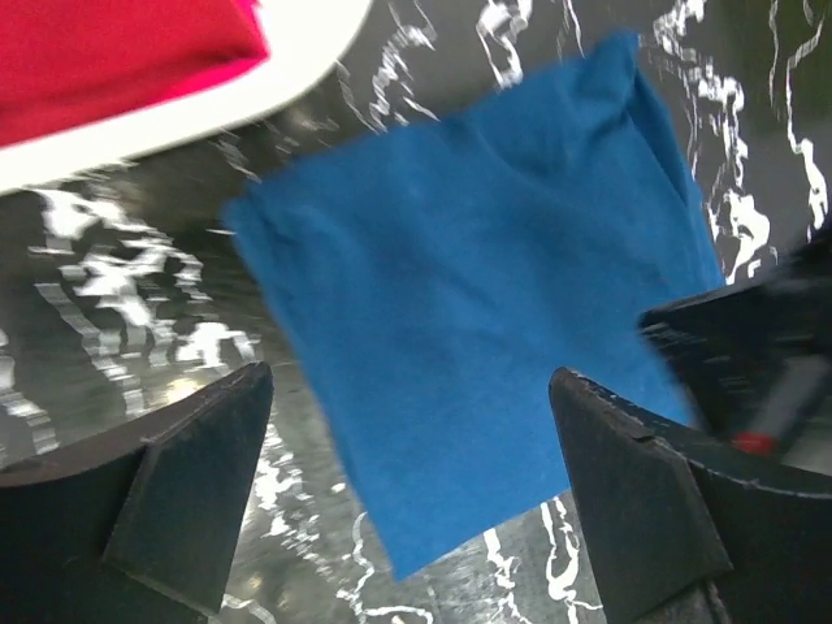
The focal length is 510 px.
In this picture, how far from the camera is the blue cloth @ (455, 259)?
Answer:
25.3 centimeters
Tell me whether the blue cloth @ (455, 259) sits left of the fingers. (Y/N)
Answer:
N
